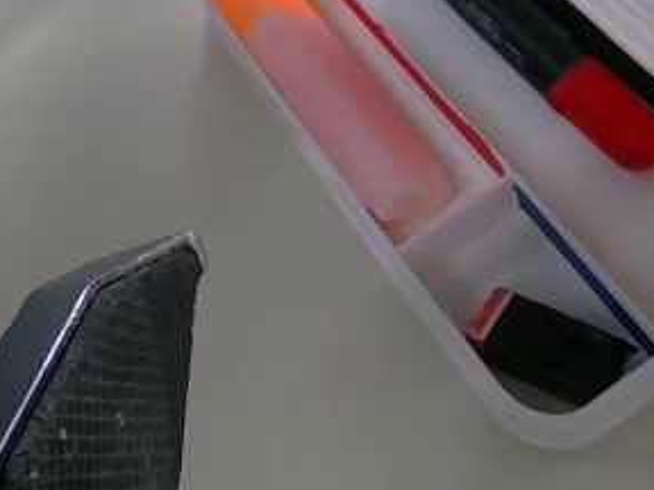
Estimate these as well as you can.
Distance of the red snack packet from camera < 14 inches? There isn't a red snack packet in this view.
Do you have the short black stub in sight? yes
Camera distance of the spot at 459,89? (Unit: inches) The depth is 10.4 inches.
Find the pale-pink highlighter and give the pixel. 328,87
